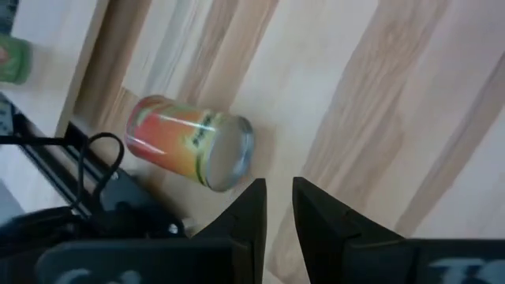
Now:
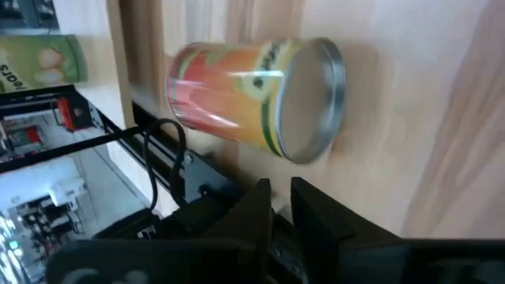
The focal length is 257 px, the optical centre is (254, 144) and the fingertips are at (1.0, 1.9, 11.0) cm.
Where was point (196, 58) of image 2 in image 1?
[156, 109]
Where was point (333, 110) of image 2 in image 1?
[242, 162]
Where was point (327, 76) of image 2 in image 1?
[242, 141]
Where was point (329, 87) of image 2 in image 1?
[242, 148]
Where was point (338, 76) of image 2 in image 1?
[248, 143]
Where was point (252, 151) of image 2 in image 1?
[178, 179]
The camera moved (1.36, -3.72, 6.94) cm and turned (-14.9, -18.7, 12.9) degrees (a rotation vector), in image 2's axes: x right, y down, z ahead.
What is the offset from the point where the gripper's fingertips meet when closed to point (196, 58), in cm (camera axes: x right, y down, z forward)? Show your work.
Match in image 1: (156, 109)
Lens distortion: small
With the camera's turn undone = (156, 109) rotated by (14.9, 18.7, -12.9) degrees = (228, 56)
Shift in x = 228 − 196 = 32 px
Pixels from centre = 228 − 254 = -26 px
Depth = (focal length × move right − pixels from centre × move ahead) ÷ shift = (257 × 1.36 − (-26) × 6.94) ÷ 32 = (349.52 − (-180.44)) ÷ 32 = 529.96 ÷ 32 = 16.6 cm
Right of the camera = (x − centre x) × depth ÷ focal length = (196 − 254) × 16.6 ÷ 257 = -3.7 cm
Down from the camera = (y − centre y) × depth ÷ focal length = (58 − 144) × 16.6 ÷ 257 = -5.6 cm
From the fingertips = (right, down, depth) − fingertips = (-3.7, -5.6, 16.6) − (1.0, 1.9, 11.0) = (-4.7, -7.5, 5.6) cm
Would the fingertips close on that exact spot? no
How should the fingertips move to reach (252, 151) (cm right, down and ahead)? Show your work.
Match in image 1: (178, 179)
Lens distortion: small
With the camera's turn undone = (178, 179) rotated by (14.9, 18.7, -12.9) degrees = (266, 118)
Shift in y = 118 − 151 = -33 px
Pixels from centre = 118 − 144 = -26 px
Depth = (focal length × move down − pixels from centre × move ahead) ÷ shift = (257 × (-3.72) − (-26) × 6.94) ÷ (-33) = (-956.04 − (-180.44)) ÷ (-33) = -775.6 ÷ (-33) = 23.5 cm
Right of the camera = (x − centre x) × depth ÷ focal length = (252 − 254) × 23.5 ÷ 257 = -0.2 cm
Down from the camera = (y − centre y) × depth ÷ focal length = (151 − 144) × 23.5 ÷ 257 = 0.6 cm
From the fingertips = (right, down, depth) − fingertips = (-0.2, 0.6, 23.5) − (1.0, 1.9, 11.0) = (-1.2, -1.3, 12.5) cm
Would the fingertips close on that exact spot? no
